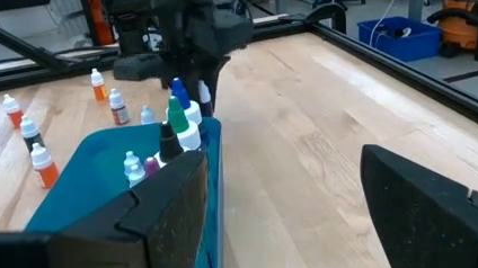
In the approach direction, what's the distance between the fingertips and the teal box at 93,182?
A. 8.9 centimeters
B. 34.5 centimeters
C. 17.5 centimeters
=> C
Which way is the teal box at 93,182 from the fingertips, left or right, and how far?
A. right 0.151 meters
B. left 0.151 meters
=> B
